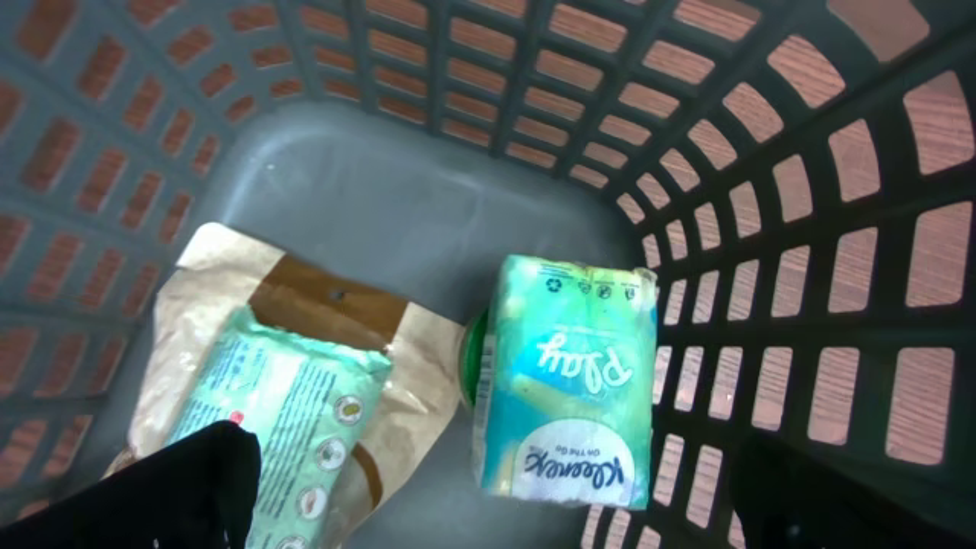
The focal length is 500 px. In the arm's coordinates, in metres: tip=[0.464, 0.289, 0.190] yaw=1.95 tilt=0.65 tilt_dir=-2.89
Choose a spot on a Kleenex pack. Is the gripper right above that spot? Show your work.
Kleenex pack: pixel (571, 340)
Going straight down, the gripper lands at: (464, 418)
Gap right in the image ≈ 0.031 m
Gap up in the image ≈ 0.025 m
Image right, in the arm's axes = (cos(yaw), sin(yaw)) = (cos(1.95), sin(1.95)) = (-0.370, 0.929)
Image up, in the arm's axes = (-sin(yaw), cos(yaw)) = (-0.929, -0.370)
Move = gap right × image right + gap up × image up = 0.031 × (-0.370, 0.929) + 0.025 × (-0.929, -0.370) = (-0.035, 0.020) m
Goal = tip + move = (0.464, 0.289) + (-0.035, 0.020) = (0.429, 0.309) m
Distance to move = √((-0.035)² + 0.020²) = 0.040 m
Lined up (within 0.02 m)? 0.040 ≥ 0.02, so no
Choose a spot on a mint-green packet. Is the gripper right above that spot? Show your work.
Mint-green packet: pixel (293, 386)
Going straight down, the gripper lands at: (464, 418)
Gap right in the image ≈ -0.071 m
Gap up in the image ≈ 0.009 m
Image right, in the arm's axes = (cos(yaw), sin(yaw)) = (cos(1.95), sin(1.95)) = (-0.370, 0.929)
Image up, in the arm's axes = (-sin(yaw), cos(yaw)) = (-0.929, -0.370)
Move = gap right × image right + gap up × image up = -0.071 × (-0.370, 0.929) + 0.009 × (-0.929, -0.370) = (0.018, -0.069) m
Goal = tip + move = (0.464, 0.289) + (0.018, -0.069) = (0.482, 0.220) m
Distance to move = √(0.018² + (-0.069)²) = 0.071 m
Lined up (within 0.02 m)? 0.071 ≥ 0.02, so no
